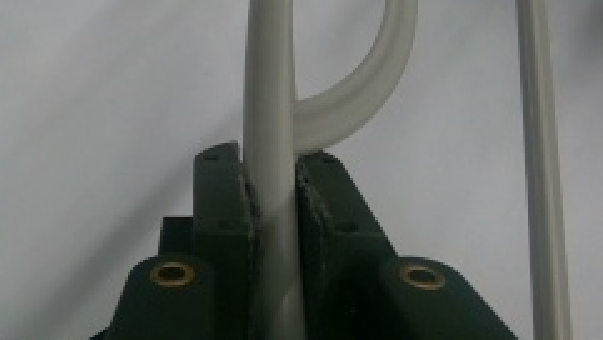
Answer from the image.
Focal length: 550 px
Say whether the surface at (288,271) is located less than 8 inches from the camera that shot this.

yes

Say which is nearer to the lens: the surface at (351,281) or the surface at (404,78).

That's the surface at (351,281).

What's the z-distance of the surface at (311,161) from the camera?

4.4 inches, roughly.

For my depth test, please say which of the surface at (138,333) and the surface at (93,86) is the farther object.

The surface at (93,86) is deeper.

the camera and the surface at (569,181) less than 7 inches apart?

no

